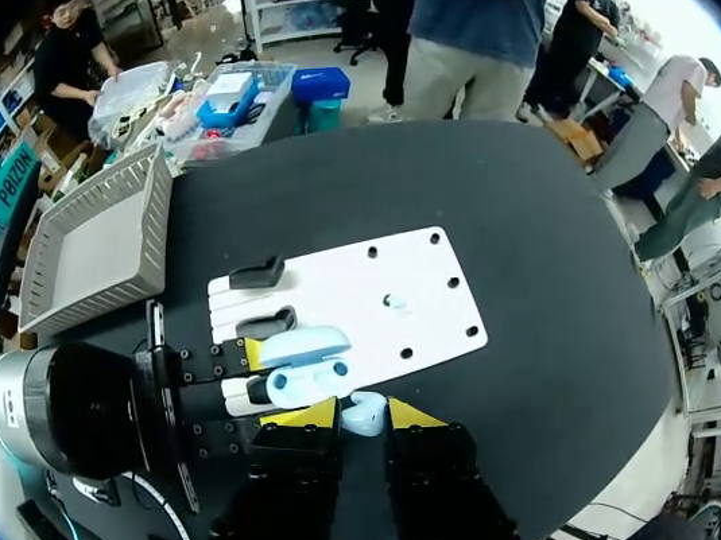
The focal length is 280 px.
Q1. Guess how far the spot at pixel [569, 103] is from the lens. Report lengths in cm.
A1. It's about 176.1 cm away.

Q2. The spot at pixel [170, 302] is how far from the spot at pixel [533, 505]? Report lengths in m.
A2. About 0.536 m.

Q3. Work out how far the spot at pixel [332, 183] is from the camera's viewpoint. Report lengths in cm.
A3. That's 38.7 cm.

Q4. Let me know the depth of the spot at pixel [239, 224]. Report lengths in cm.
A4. It's roughly 35.4 cm from the lens.

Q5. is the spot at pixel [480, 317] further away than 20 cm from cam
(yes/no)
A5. yes

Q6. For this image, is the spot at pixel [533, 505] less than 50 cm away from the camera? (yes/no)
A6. yes

